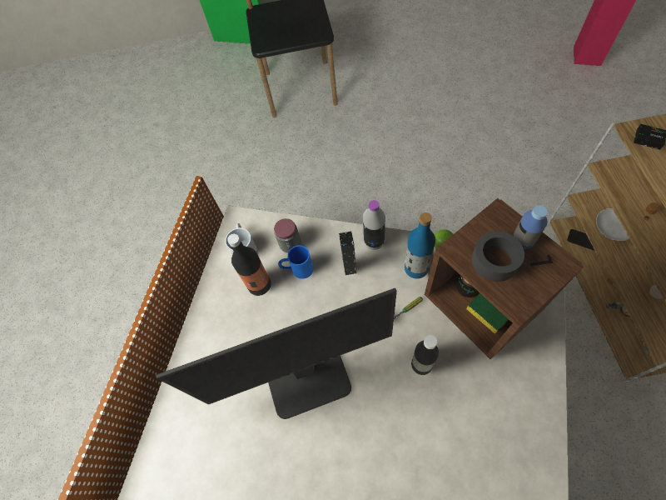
Straight-line distance, the box located at (348, 252) to the bottle located at (531, 226): 0.50m.
Measured in 3D, the distance from point (215, 427) to the sponge located at (487, 313) is 0.83m.
distance from point (260, 364) to point (152, 219) is roughly 1.72m
Between point (80, 291) and point (432, 126), the distance is 2.11m.
Taking depth into account, point (574, 290) and point (306, 253) are 1.39m apart.
